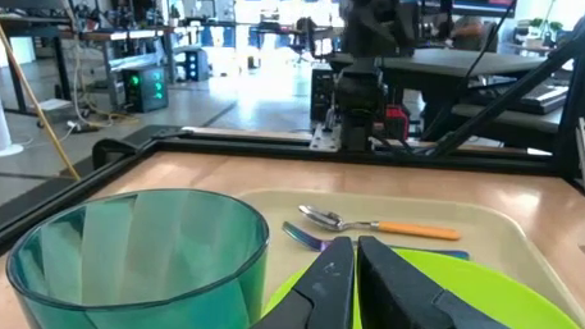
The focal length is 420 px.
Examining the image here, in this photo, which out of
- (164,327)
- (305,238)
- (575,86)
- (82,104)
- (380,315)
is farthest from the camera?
(82,104)

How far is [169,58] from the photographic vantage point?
5004 millimetres

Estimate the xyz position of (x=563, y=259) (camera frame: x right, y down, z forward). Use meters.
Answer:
(0.305, 0.106, 0.440)

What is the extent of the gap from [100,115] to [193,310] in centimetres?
429.5

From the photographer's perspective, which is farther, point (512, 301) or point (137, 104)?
point (137, 104)

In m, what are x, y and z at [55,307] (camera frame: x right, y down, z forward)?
(-0.071, 0.043, 0.125)

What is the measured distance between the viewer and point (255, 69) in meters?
5.197

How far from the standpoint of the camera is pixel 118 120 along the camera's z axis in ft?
13.051

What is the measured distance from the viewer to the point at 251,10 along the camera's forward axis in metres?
4.834

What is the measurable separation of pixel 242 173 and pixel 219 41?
186.57 inches

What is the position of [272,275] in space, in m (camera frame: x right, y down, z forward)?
(-0.020, 0.111, 0.409)

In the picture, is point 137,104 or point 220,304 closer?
point 220,304

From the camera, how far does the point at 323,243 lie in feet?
1.525

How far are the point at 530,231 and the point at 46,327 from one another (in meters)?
0.533

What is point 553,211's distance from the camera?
55.5cm

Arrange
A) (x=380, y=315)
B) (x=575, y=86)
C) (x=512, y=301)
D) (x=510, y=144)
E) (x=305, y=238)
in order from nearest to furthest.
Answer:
(x=380, y=315)
(x=512, y=301)
(x=305, y=238)
(x=575, y=86)
(x=510, y=144)

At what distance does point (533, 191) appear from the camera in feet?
2.051

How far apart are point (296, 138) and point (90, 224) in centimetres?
63.0

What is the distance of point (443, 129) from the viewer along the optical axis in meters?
0.916

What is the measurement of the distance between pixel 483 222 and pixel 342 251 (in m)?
0.485

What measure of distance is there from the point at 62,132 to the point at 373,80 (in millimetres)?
3505

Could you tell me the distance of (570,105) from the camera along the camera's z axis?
0.662 meters

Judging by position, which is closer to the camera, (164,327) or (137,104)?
(164,327)
